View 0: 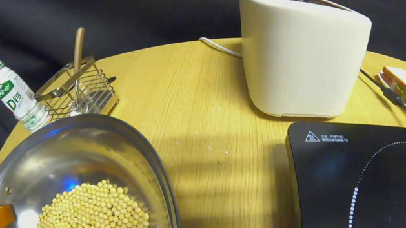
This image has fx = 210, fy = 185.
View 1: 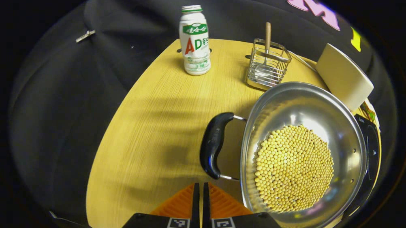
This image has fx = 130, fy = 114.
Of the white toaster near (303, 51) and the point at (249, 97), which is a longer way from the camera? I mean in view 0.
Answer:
point at (249, 97)
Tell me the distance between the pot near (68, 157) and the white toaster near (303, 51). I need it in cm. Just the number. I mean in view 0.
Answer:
28.0
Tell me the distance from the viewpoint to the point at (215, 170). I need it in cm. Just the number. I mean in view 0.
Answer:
21.1
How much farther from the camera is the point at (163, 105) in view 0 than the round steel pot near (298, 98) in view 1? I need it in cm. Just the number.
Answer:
13.2
